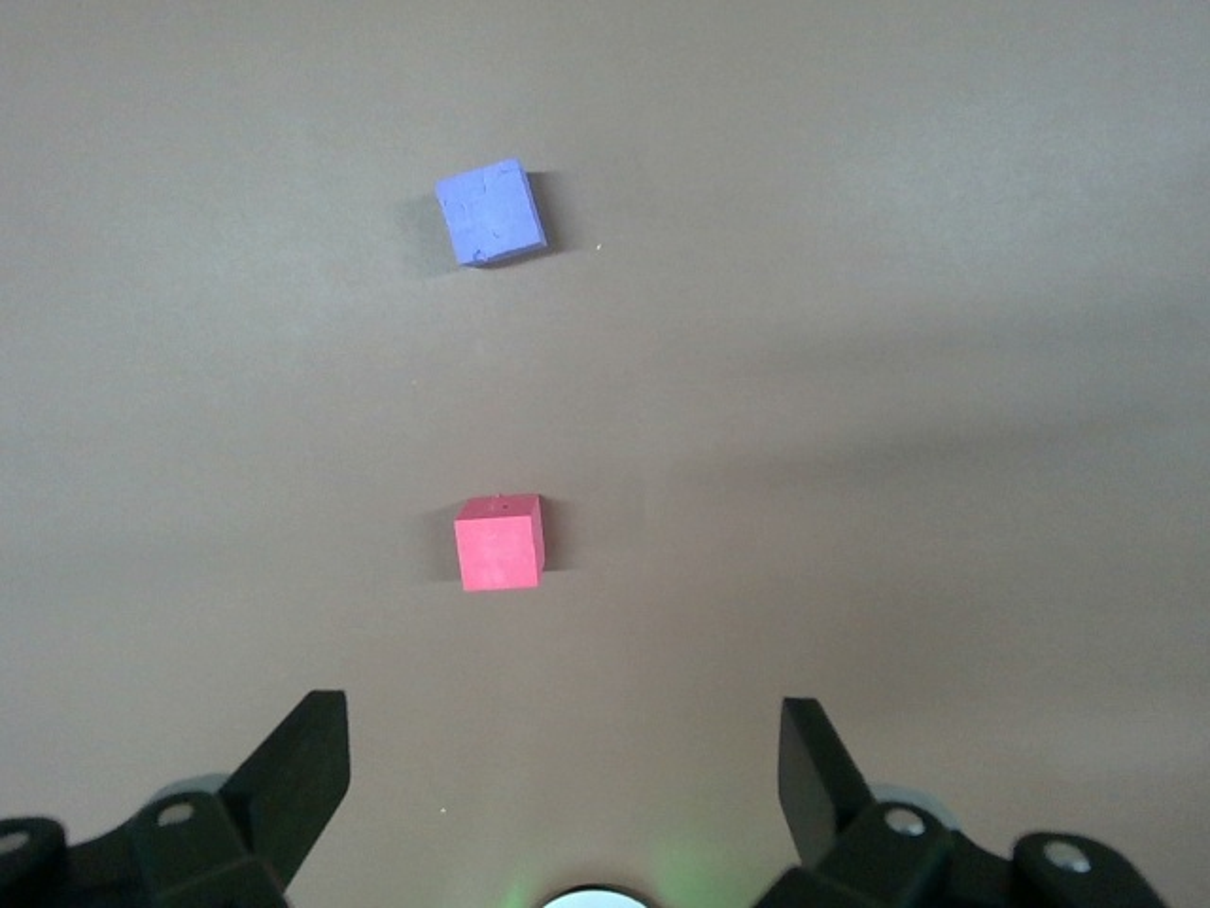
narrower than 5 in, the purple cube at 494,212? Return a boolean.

true

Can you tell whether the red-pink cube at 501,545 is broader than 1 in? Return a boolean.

true

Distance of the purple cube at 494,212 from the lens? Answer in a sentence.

Looking through the camera, the purple cube at 494,212 is about 20.1 in away.

